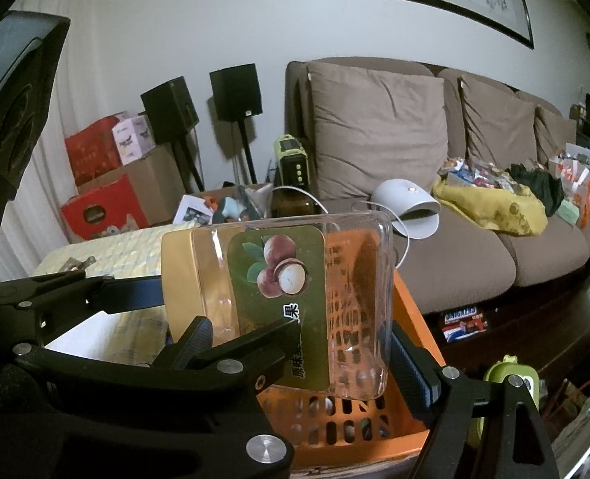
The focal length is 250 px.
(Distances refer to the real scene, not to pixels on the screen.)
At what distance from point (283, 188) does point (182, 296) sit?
1.395 feet

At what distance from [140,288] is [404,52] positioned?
1.33m

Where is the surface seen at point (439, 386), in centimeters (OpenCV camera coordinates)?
(4.6, 4.6, 5.9)

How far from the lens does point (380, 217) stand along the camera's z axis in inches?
3.59

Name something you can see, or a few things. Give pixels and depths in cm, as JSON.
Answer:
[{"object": "jar", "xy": [286, 294], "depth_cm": 10.3}]

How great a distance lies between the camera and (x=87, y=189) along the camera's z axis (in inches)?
26.90

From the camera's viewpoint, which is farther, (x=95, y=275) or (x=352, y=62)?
(x=352, y=62)

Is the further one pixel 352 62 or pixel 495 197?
pixel 352 62

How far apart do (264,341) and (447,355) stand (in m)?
0.89

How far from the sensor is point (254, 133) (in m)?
1.09

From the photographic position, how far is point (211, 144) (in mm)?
1095

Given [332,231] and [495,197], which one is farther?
[495,197]

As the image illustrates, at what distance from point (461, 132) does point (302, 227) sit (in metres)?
1.11

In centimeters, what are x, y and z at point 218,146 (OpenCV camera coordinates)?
(-36.7, -45.2, 110.3)

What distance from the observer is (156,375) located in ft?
0.15

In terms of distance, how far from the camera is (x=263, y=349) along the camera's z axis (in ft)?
0.25

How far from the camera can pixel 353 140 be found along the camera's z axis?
2.496ft

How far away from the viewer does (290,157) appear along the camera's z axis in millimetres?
489
